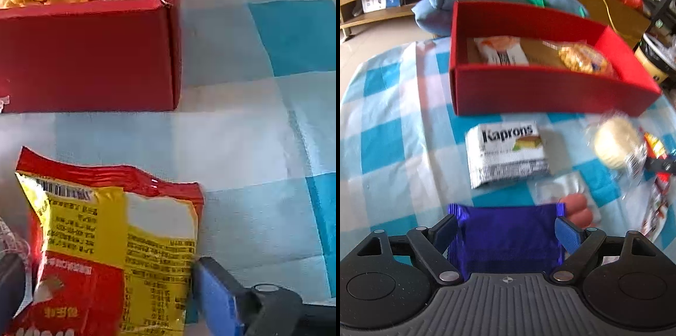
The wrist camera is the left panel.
(1) Distance of point x=214, y=209 from the lens (inches)?
Solution: 7.4in or so.
(2) Point x=152, y=115 or point x=35, y=309, farther from camera?
Solution: The more distant is point x=152, y=115.
(3) How far off is point x=152, y=243 from whoever took this picture (inches)?
Solution: About 5.4in.
(4) Tell me the distance from the viewpoint to point x=97, y=244. (in inches)
Solution: Approximately 5.1in.
(5) Taking depth into account, what's the distance between point x=14, y=265 and point x=97, y=244 (inches)?
Solution: I'd say 1.0in.
(6) What's the camera's distance to point x=14, y=265 (inches)?
Solution: Estimated at 4.6in.
(7) How far into the scene is point x=243, y=102, counting from the camera (inches)?
Solution: Approximately 8.3in.
(8) If you stretched a string from point x=35, y=309 straight to point x=152, y=115, how long would it be (inches)?
Solution: About 4.6in apart.
